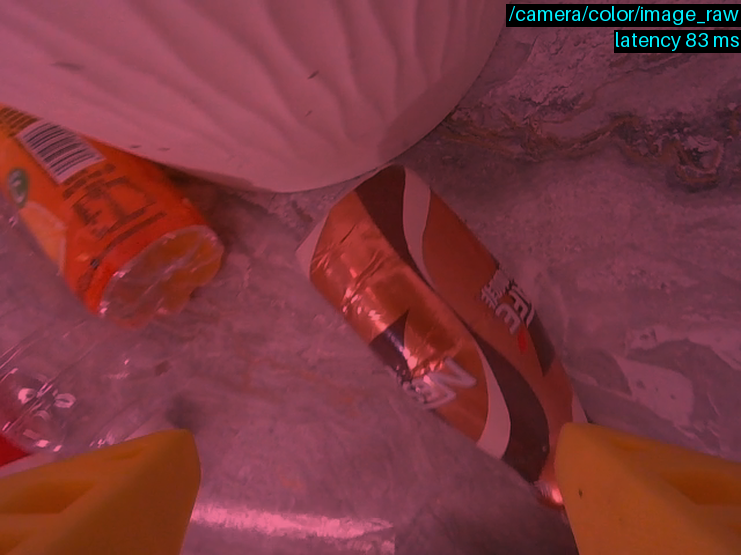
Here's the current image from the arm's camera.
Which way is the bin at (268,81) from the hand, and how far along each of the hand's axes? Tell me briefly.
Head 2.7 cm to the left, 6.8 cm up and 5.2 cm forward.
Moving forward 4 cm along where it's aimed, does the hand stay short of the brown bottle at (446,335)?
yes
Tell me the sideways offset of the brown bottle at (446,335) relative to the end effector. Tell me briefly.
Best guess: 2.3 cm to the right.
